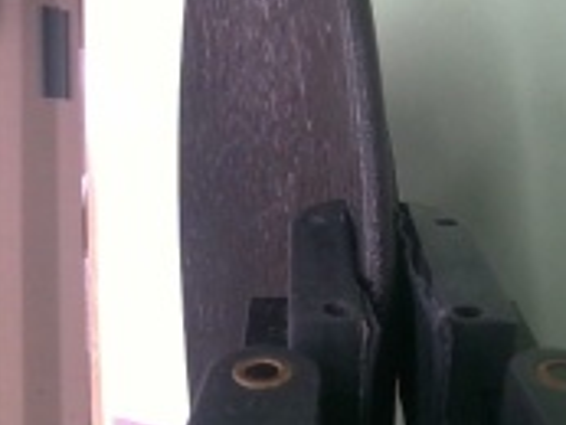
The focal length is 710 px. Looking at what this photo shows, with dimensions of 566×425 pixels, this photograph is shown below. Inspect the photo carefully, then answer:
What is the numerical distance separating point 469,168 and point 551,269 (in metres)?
0.04

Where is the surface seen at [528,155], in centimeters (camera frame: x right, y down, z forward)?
(7.1, -1.7, 20.4)

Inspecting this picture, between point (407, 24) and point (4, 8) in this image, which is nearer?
point (407, 24)

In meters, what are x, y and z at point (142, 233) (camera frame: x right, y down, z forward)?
(-0.093, 0.014, 0.474)

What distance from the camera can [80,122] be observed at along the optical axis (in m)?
1.68

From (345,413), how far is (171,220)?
0.36m

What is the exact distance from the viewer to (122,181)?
0.51 metres

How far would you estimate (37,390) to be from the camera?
4.972 ft

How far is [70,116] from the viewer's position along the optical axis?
1.67 m

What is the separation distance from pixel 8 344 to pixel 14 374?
0.207 ft

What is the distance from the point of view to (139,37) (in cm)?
48.9

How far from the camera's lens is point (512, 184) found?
0.684 ft

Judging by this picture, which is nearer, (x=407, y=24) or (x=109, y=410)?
(x=407, y=24)

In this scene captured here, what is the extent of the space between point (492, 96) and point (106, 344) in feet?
1.28

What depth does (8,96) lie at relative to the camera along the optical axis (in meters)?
1.60

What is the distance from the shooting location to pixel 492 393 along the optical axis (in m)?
0.07

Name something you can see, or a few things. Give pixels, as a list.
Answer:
- plate (279, 109)

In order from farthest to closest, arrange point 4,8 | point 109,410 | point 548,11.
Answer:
point 4,8
point 109,410
point 548,11
